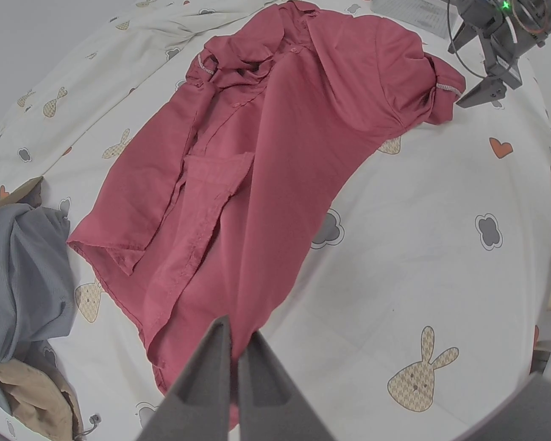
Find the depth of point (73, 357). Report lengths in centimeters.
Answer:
Point (73, 357) sits about 19.2 centimeters away.
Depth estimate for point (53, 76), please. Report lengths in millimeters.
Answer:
The camera is 403 millimeters from point (53, 76).
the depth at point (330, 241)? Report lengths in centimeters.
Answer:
Somewhere near 22.8 centimeters.
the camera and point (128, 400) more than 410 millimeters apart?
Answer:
no
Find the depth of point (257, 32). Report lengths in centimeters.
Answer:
That's 33.5 centimeters.
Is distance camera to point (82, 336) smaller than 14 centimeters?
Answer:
no
